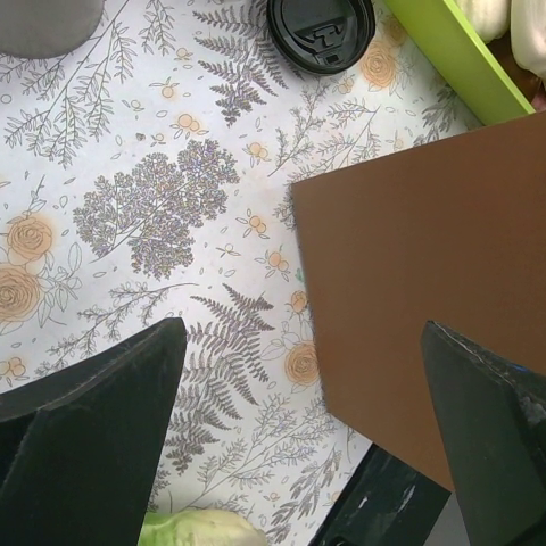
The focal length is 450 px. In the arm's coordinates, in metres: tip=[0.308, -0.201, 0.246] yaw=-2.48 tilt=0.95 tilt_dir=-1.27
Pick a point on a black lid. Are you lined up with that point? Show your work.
Black lid: pixel (322, 34)
Where the gripper would land if it went straight down: (177, 296)
Gap right in the picture ≈ 0.111 m
Gap up in the picture ≈ 0.219 m
Picture right, in the arm's axes = (cos(yaw), sin(yaw)) = (cos(-2.48), sin(-2.48)) = (-0.789, -0.614)
Picture up, in the arm's axes = (-sin(yaw), cos(yaw)) = (0.614, -0.789)
Move = gap right × picture right + gap up × picture up = 0.111 × (-0.789, -0.614) + 0.219 × (0.614, -0.789) = (0.047, -0.241) m
Target = tip + move = (0.308, -0.201) + (0.047, -0.241) = (0.355, -0.442) m
Distance to move = √(0.047² + (-0.241)²) = 0.246 m
Lined up (within 0.02 m)? 0.246 ≥ 0.02, so no
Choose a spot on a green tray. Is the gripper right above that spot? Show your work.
Green tray: pixel (438, 27)
Where the gripper would land if it went straight down: (177, 296)
Gap right in the picture ≈ 0.210 m
Gap up in the picture ≈ 0.236 m
Picture right, in the arm's axes = (cos(yaw), sin(yaw)) = (cos(-2.48), sin(-2.48)) = (-0.789, -0.614)
Picture up, in the arm's axes = (-sin(yaw), cos(yaw)) = (0.614, -0.789)
Move = gap right × picture right + gap up × picture up = 0.210 × (-0.789, -0.614) + 0.236 × (0.614, -0.789) = (-0.021, -0.315) m
Target = tip + move = (0.308, -0.201) + (-0.021, -0.315) = (0.287, -0.516) m
Distance to move = √((-0.021)² + (-0.315)²) = 0.316 m
Lined up (within 0.02 m)? 0.316 ≥ 0.02, so no
